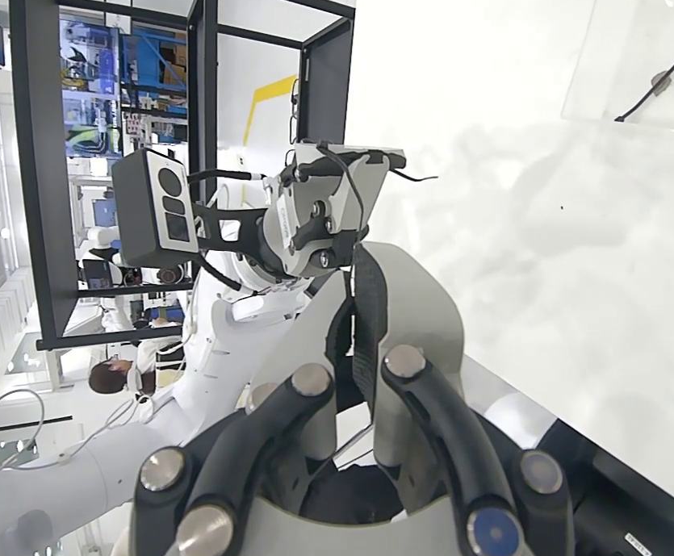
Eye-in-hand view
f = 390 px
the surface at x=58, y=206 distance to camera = 88.2cm
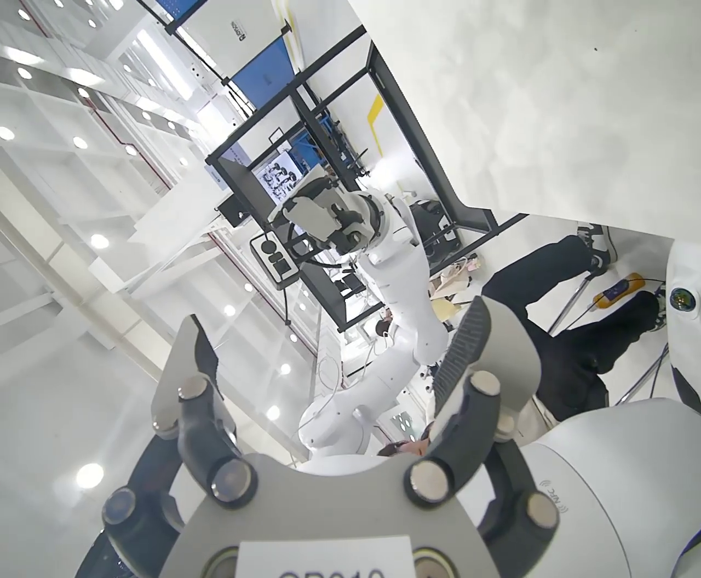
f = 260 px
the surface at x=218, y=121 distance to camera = 453.8cm
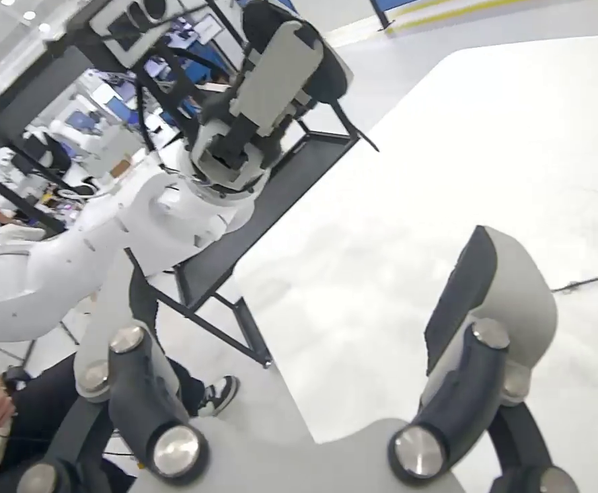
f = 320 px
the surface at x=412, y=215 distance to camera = 39.3cm
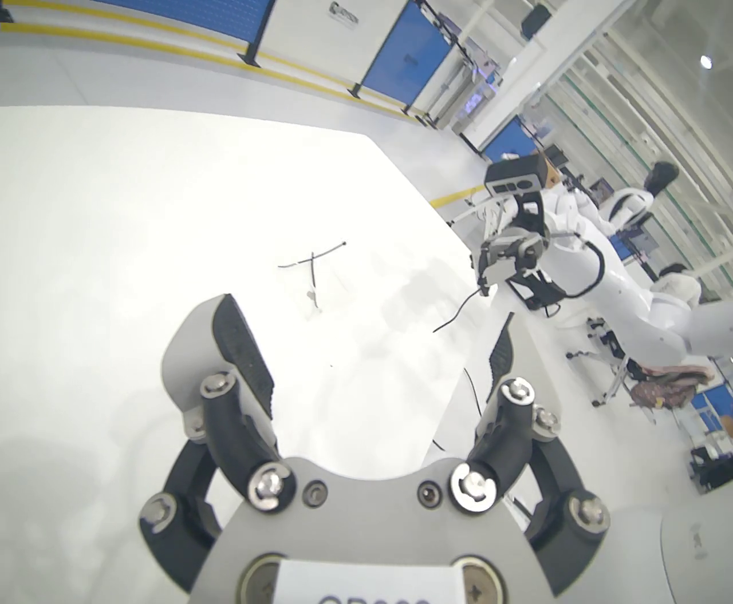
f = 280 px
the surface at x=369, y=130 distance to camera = 272.0cm
